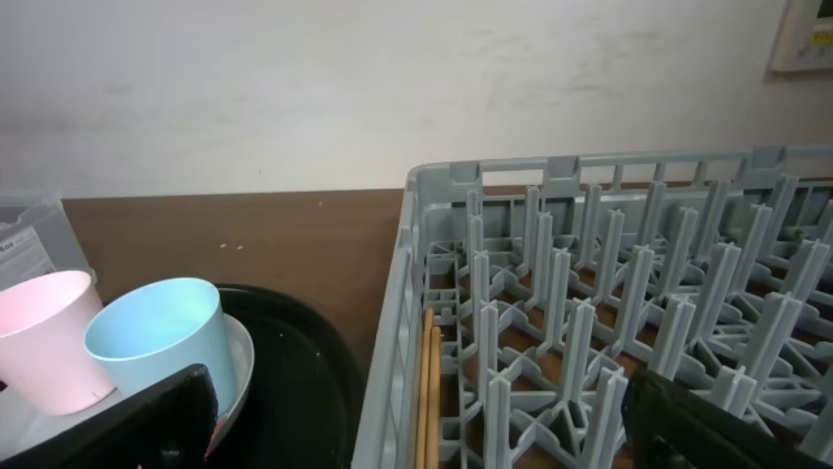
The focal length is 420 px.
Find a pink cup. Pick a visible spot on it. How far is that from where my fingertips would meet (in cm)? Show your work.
Where the fingertips would meet: at (411, 388), depth ≈ 9.5 cm
Pink cup: at (46, 331), depth ≈ 26.1 cm
Forward = object depth − fingertip depth = 26.1 − 9.5 = 16.6 cm
Right of the fingertips ≈ -22.8 cm
Down from the fingertips ≈ 2.6 cm
Distance = √(forward² + right² + down²) = √(16.6² + (-22.8)² + 2.6²) = 28.3 cm
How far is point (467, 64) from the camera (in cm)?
54.3
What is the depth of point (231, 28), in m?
0.554
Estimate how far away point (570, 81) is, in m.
0.541
